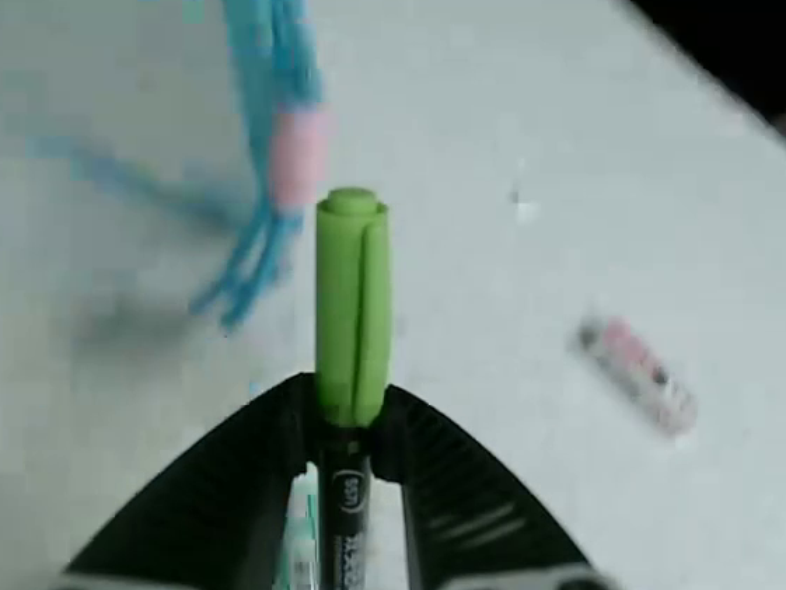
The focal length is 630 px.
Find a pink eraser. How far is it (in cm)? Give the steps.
Position in the image: (635, 376)
Opposite edges: (586, 319), (693, 426)
Span in pixels = √((693 − 586)² + (426 − 319)²) = 151 px
Physical span ≈ 7.3 cm
Distance = focal length × physical span ÷ span in pixels = 630 × 7.3 ÷ 151 = 30.5 cm
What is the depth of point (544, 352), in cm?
30.4
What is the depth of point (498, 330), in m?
0.301
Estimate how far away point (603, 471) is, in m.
0.290
